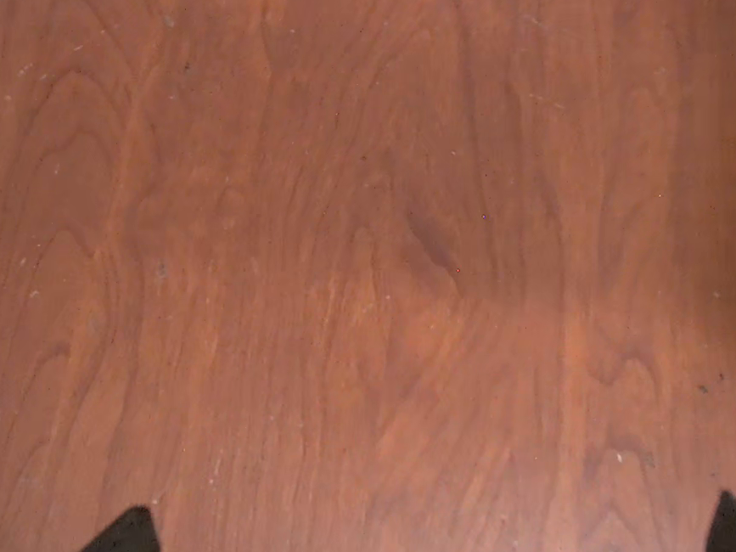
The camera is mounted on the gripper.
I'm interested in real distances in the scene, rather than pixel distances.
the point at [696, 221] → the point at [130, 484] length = 26 centimeters
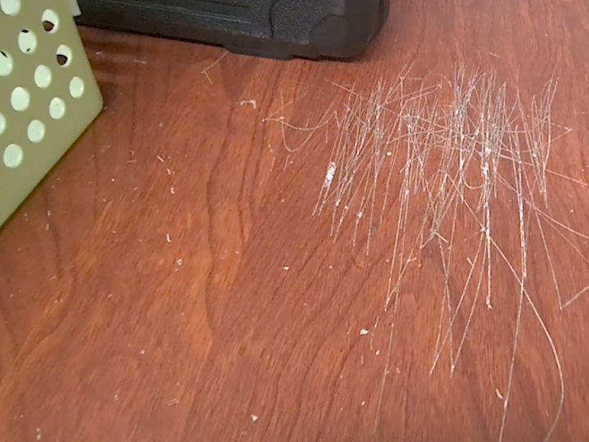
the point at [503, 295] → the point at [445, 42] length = 18 centimeters
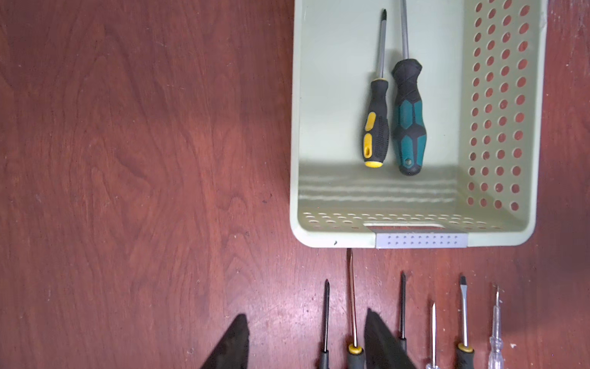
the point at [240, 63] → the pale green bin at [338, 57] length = 10 centimeters
